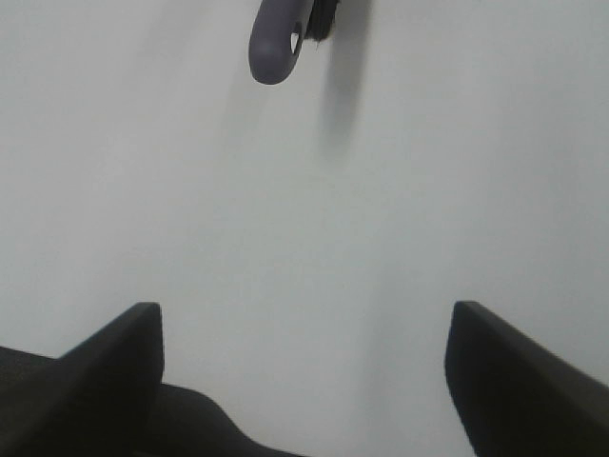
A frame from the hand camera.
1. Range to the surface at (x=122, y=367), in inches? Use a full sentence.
The surface at (x=122, y=367) is at a depth of 3.7 in.
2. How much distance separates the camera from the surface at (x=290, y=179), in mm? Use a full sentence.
In camera coordinates, the surface at (x=290, y=179) has a depth of 388 mm.
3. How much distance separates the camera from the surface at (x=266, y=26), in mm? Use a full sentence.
From the lens, the surface at (x=266, y=26) is about 273 mm away.
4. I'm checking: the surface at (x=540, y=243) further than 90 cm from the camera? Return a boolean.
False
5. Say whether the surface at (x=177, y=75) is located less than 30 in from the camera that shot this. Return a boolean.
True
